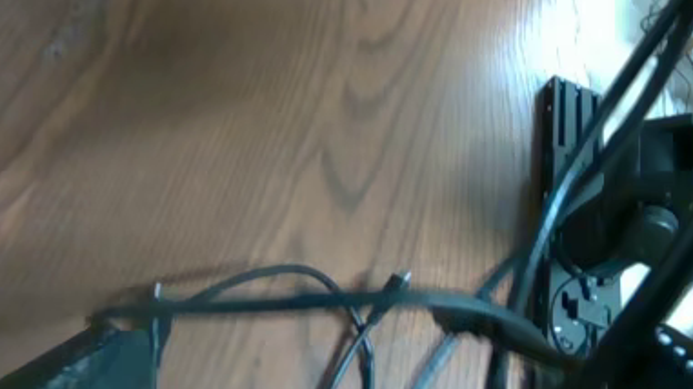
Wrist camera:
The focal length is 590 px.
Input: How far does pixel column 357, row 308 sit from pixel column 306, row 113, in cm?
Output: 17.6 cm
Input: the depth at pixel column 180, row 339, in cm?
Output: Roughly 40.6 cm.
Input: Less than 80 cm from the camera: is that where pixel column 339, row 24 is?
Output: Yes.
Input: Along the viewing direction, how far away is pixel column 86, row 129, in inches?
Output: I'd say 17.8 in.
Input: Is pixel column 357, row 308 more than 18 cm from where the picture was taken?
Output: Yes.
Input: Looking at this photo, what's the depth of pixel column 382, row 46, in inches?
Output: About 23.1 in.
